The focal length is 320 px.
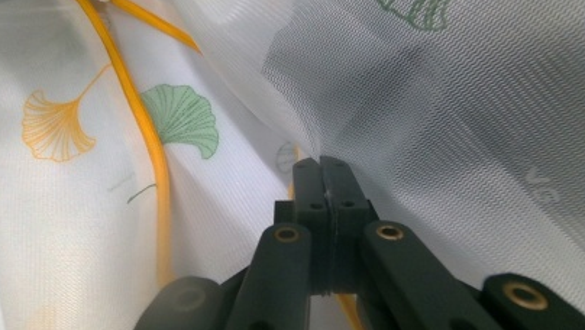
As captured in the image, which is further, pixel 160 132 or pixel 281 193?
pixel 160 132

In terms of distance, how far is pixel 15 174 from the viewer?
5.95 inches

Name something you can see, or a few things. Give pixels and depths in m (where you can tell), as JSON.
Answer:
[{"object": "zipper", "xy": [146, 136], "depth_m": 0.147}, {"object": "mesh", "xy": [327, 120]}]

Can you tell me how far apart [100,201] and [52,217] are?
0.023 metres

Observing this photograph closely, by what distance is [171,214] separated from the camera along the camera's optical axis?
0.132 metres

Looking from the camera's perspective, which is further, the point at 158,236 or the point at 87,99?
the point at 87,99

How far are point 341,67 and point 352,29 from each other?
1.3 cm

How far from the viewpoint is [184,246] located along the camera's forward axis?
0.126 meters

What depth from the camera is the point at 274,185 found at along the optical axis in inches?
5.10

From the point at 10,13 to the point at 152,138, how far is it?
146mm

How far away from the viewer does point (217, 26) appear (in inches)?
4.59

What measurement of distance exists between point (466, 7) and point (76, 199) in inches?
6.43

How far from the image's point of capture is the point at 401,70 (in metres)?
0.101

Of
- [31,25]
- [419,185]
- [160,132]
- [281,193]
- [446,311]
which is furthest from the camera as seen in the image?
[31,25]

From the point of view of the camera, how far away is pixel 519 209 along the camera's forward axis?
81 mm

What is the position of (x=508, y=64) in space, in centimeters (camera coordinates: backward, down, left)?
(-7.0, -2.2, -4.8)

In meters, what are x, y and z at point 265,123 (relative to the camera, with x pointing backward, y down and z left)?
(-0.136, -0.018, 0.012)

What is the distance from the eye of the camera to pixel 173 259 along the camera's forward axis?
0.125 meters
